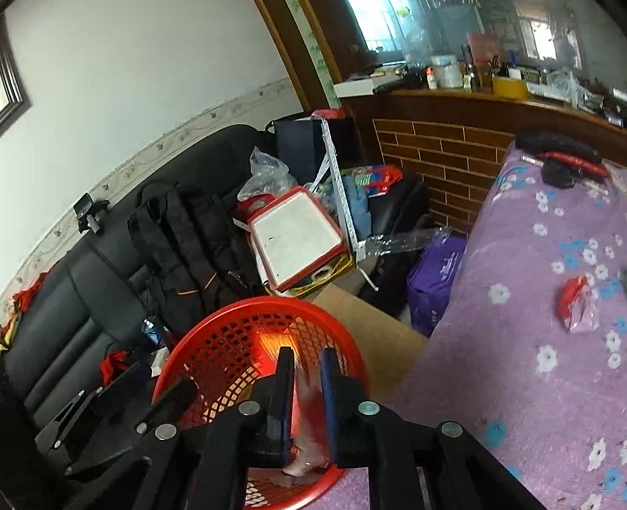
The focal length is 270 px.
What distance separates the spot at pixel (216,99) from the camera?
Roughly 1.109 meters.
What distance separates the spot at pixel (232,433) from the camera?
Roughly 0.060 meters.
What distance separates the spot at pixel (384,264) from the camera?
Roughly 0.766 meters.
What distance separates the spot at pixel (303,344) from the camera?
Roughly 0.268 meters.
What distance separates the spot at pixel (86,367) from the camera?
Roughly 0.679 meters.
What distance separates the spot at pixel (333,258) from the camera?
Roughly 0.675 meters.
